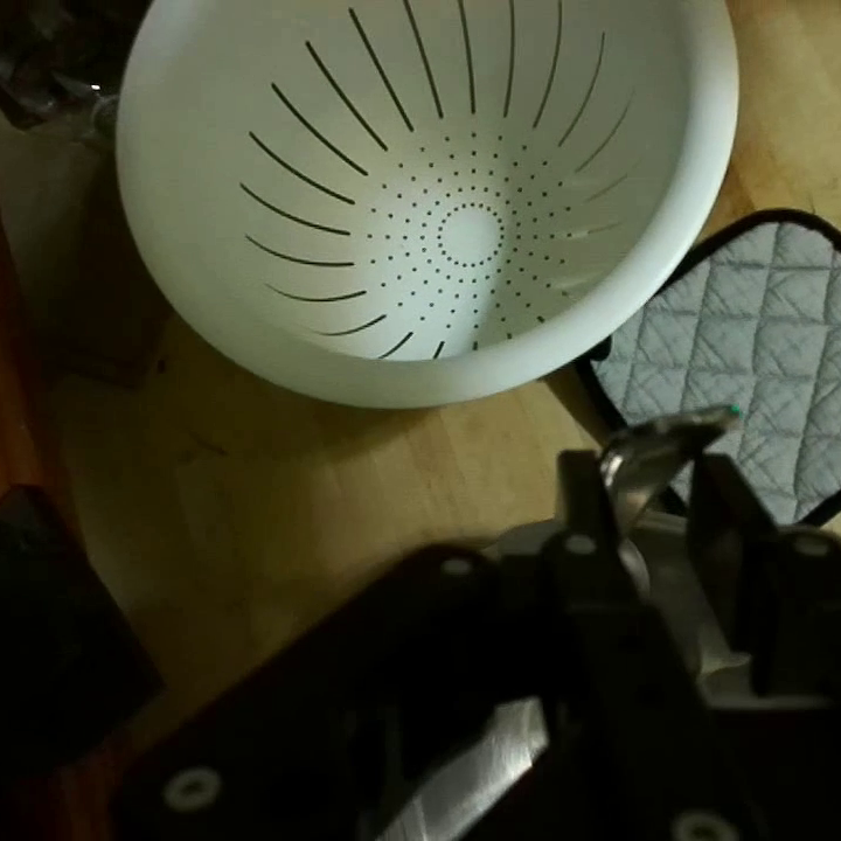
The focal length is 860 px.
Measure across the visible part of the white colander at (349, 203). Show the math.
Physical span ≈ 24.4 cm
Endpoints: (125, 203), (711, 203)
Span in pixels = 711 - 125 = 586 px
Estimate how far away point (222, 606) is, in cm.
49.6
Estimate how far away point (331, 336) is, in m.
0.452
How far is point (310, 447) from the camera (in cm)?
50.4
